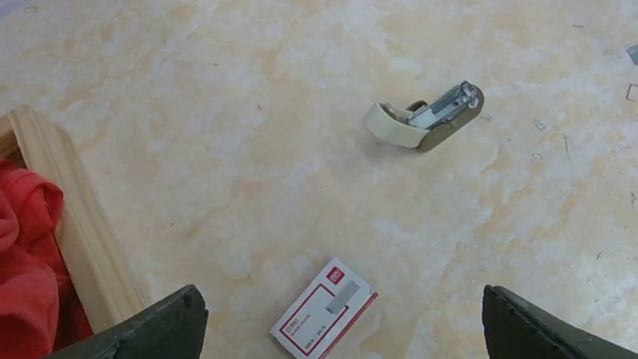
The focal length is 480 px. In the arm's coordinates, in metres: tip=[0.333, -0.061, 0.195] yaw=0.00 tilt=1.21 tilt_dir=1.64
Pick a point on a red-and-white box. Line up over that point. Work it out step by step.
Red-and-white box: pixel (336, 298)
Where the gripper would land: (396, 353)
Offset right in the image ~ -0.037 m
Offset up in the image ~ 0.036 m
Image right, in the arm's axes = (cos(yaw), sin(yaw)) = (cos(0.00), sin(0.00)) = (1.000, 0.000)
Image up, in the arm's axes = (-sin(yaw), cos(yaw)) = (0.000, 1.000)
Move = offset right * image right + offset up * image up = -0.037 * (1.000, 0.000) + 0.036 * (0.000, 1.000) = (-0.037, 0.036) m
Goal = tip + move = (0.333, -0.061) + (-0.037, 0.036) = (0.296, -0.025) m
Length of the move = sqrt((-0.037)**2 + 0.036**2) = 0.052 m
Lined up before the move (within 0.02 m)? 0.052 >= 0.02, so no
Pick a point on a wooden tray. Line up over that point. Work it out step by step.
Wooden tray: pixel (23, 137)
Where the gripper would land: (396, 353)
Offset right in the image ~ -0.261 m
Offset up in the image ~ 0.152 m
Image right, in the arm's axes = (cos(yaw), sin(yaw)) = (cos(0.00), sin(0.00)) = (1.000, 0.000)
Image up, in the arm's axes = (-sin(yaw), cos(yaw)) = (0.000, 1.000)
Move = offset right * image right + offset up * image up = -0.261 * (1.000, 0.000) + 0.152 * (0.000, 1.000) = (-0.261, 0.152) m
Goal = tip + move = (0.333, -0.061) + (-0.261, 0.152) = (0.072, 0.091) m
Length of the move = sqrt((-0.261)**2 + 0.152**2) = 0.302 m
Lined up before the move (within 0.02 m)? 0.302 >= 0.02, so no
